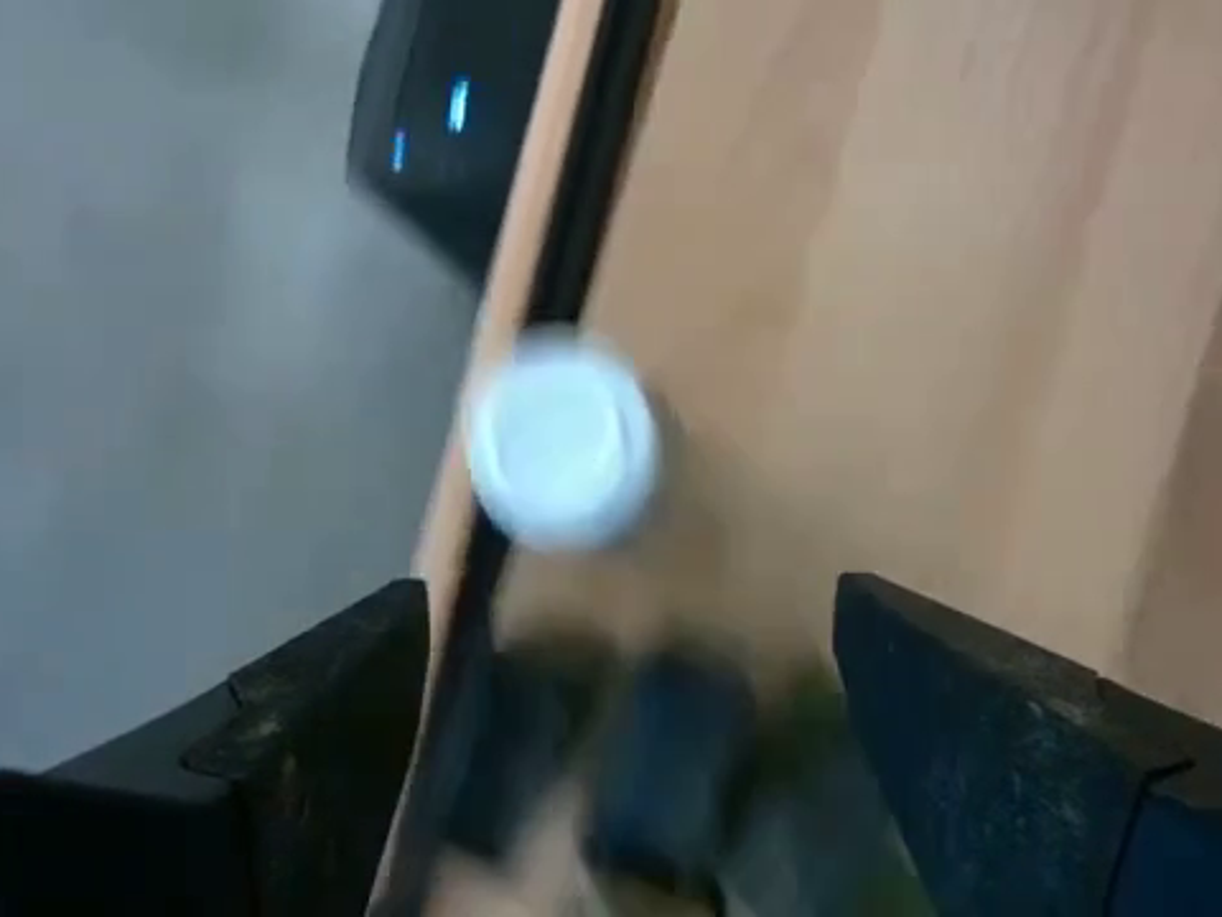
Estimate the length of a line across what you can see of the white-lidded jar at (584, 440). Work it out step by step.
Real size ≈ 4.5 cm
Edges: (467, 440), (658, 440)
Apparent size = 658 − 467 = 191 px
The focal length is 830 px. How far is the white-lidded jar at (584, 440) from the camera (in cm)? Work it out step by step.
Depth = focal length × real size / apparent size = 830 × 4.5 / 191 = 19.6 cm
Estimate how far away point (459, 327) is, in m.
1.241
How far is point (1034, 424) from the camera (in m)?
0.263
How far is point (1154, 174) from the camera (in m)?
0.260
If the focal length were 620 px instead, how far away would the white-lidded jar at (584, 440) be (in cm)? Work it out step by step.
Depth = focal length × real size / apparent size = 620 × 4.5 / 191 = 14.6 cm
